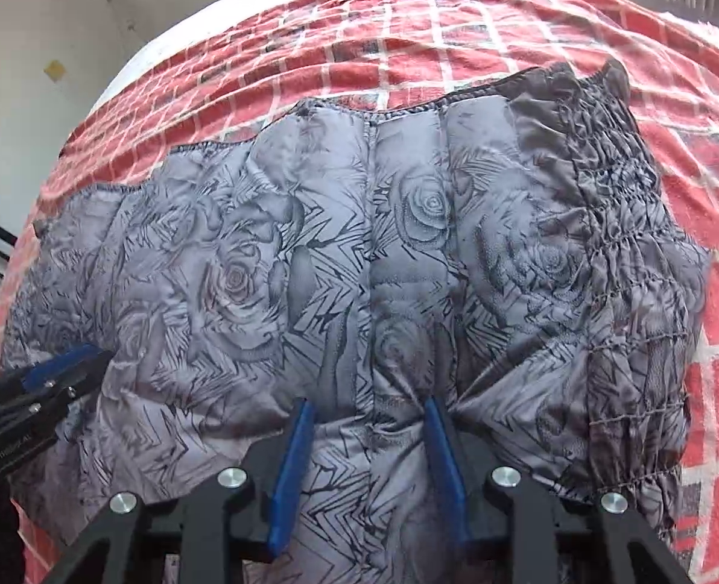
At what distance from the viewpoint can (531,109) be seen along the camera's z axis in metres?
0.133

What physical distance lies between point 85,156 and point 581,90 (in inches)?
26.49

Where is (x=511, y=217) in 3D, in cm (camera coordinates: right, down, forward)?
(5.2, -2.6, 11.8)

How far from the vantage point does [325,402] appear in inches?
4.58

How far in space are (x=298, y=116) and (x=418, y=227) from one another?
96 millimetres

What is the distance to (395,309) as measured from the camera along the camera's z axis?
0.126 metres

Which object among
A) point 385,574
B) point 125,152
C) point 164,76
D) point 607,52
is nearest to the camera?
point 385,574

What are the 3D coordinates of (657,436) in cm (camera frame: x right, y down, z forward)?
(7.9, 3.6, 6.9)

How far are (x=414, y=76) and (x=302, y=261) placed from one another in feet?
0.605

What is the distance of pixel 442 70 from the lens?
229 mm

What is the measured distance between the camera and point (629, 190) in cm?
9.8

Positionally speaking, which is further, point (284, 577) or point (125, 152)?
point (125, 152)

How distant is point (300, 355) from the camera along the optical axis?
0.123 metres

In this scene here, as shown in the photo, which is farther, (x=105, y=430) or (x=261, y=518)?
(x=105, y=430)

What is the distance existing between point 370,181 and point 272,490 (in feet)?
0.406

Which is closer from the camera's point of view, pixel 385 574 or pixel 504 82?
pixel 385 574

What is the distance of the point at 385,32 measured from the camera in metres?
0.280

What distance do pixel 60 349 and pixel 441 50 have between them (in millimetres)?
357

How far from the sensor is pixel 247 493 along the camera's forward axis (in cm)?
6.8

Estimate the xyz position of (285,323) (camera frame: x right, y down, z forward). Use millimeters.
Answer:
(-26, 11, 129)

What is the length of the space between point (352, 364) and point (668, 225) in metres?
0.116

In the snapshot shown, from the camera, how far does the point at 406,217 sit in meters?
0.139

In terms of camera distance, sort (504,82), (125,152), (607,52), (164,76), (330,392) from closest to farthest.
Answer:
(330,392), (504,82), (607,52), (125,152), (164,76)
